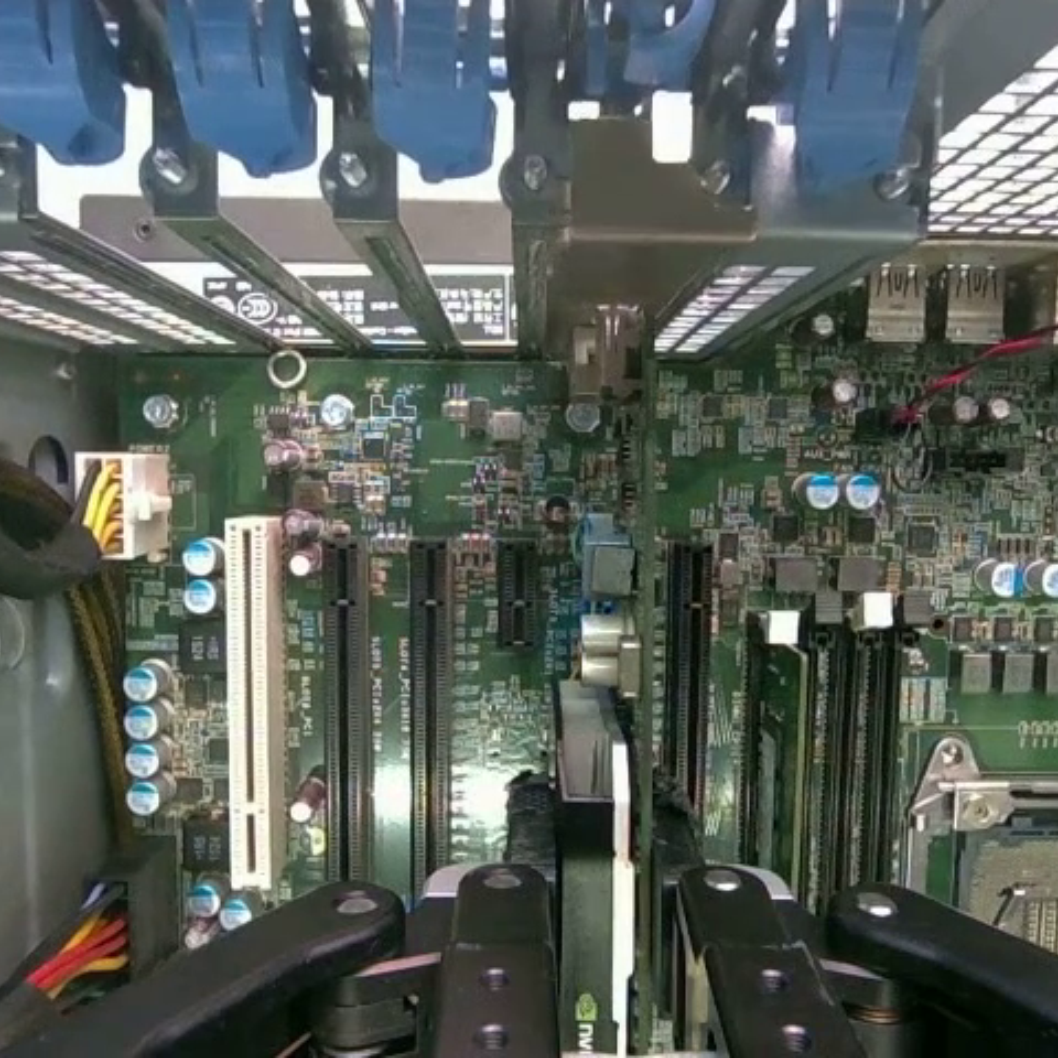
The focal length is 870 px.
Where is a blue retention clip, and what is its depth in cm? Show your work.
Location: (426, 76)
Edges: (371, 91), (490, 91)
Span in pixels = 490 - 371 = 119 px
Physical span ≈ 1.2 cm
Depth = focal length × physical span / span in pixels = 870 × 1.2 / 119 = 8.8 cm
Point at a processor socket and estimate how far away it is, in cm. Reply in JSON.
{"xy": [1054, 847], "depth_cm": 21.5}
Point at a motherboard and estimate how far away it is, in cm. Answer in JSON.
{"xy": [505, 472], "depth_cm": 20.7}
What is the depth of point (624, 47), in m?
0.088
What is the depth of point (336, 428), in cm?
20.5
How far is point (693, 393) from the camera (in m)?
0.207
